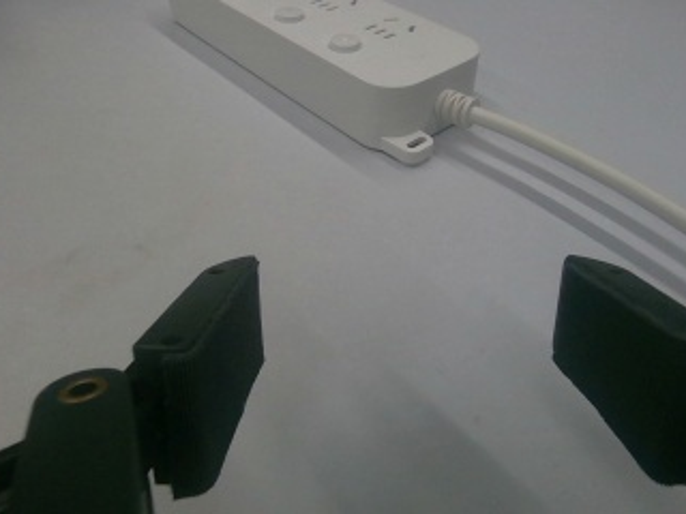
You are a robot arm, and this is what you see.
Question: What depth does the camera see the spot at [511, 110] at?
Answer: about 23.3 centimeters

Question: Which would the camera see as farther away: the spot at [249, 482] or the spot at [354, 71]?
Answer: the spot at [354, 71]

Question: If you stretched a string from the spot at [515, 270] straight to the spot at [470, 420], how long would it be?
Answer: about 6.0 centimeters

